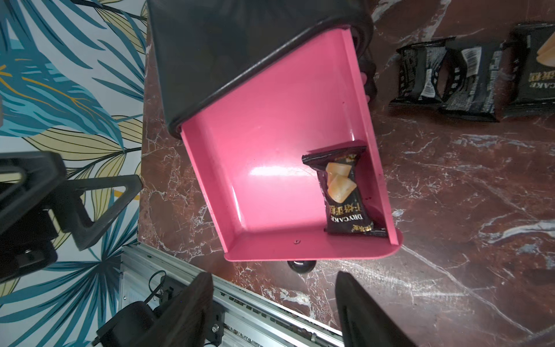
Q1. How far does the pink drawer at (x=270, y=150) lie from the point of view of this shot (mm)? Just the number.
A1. 202

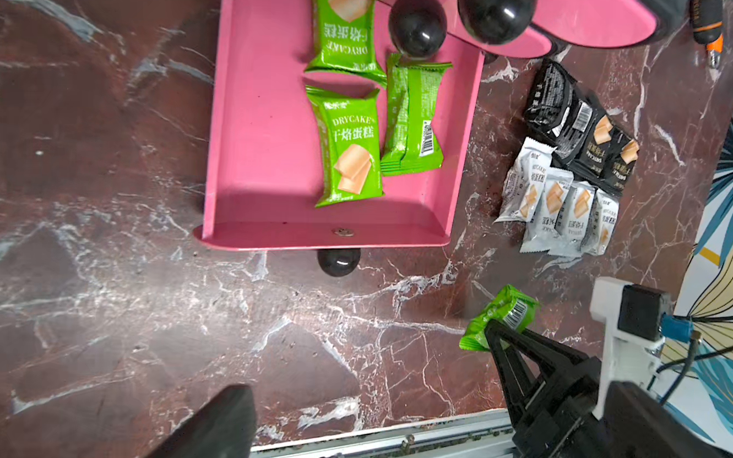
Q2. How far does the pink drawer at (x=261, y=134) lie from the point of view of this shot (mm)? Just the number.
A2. 247

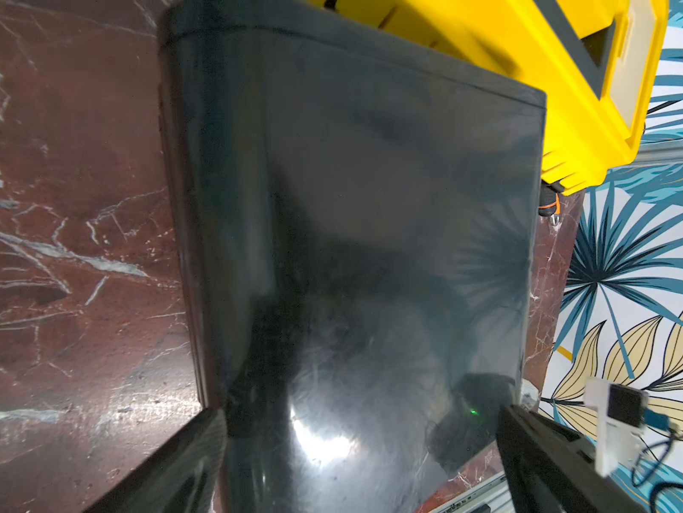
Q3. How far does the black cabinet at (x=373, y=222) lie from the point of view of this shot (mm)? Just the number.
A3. 105

